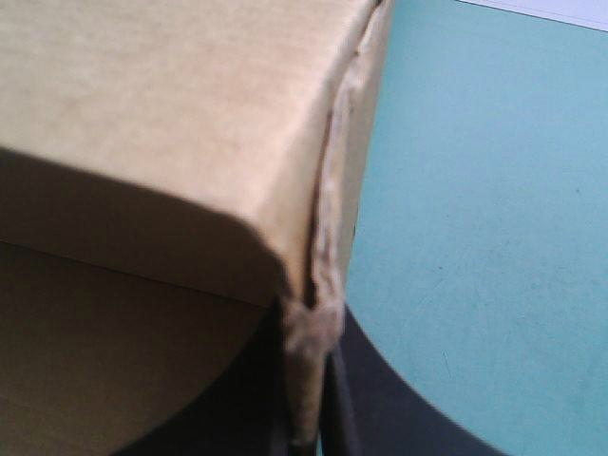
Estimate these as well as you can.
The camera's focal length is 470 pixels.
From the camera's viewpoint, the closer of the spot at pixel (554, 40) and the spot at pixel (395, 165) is the spot at pixel (395, 165).
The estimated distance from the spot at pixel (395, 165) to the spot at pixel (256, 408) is 27.1 cm.
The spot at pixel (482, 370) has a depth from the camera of 23.9 cm.
